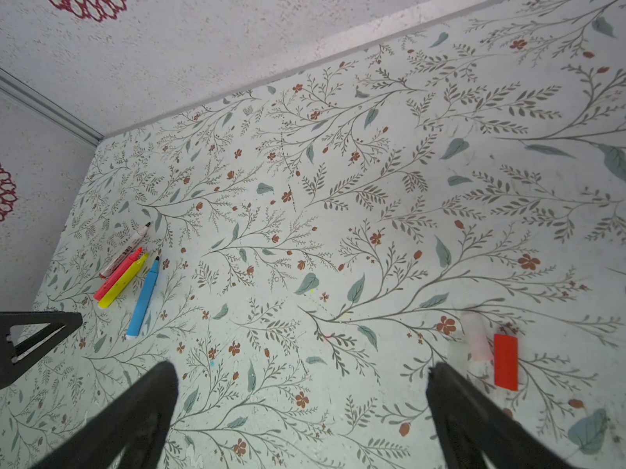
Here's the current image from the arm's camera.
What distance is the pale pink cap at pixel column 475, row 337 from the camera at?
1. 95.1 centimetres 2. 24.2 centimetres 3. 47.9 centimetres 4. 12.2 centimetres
2.
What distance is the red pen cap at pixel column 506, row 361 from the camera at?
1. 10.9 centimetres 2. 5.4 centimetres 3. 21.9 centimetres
3.
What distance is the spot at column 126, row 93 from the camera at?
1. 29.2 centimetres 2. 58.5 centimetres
2.
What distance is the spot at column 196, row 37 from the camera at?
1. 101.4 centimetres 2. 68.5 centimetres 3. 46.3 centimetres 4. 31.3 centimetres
3.
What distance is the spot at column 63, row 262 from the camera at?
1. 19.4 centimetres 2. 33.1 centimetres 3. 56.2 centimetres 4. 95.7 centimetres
3.
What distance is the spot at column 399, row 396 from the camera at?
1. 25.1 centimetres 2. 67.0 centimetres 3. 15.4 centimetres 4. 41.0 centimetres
1.
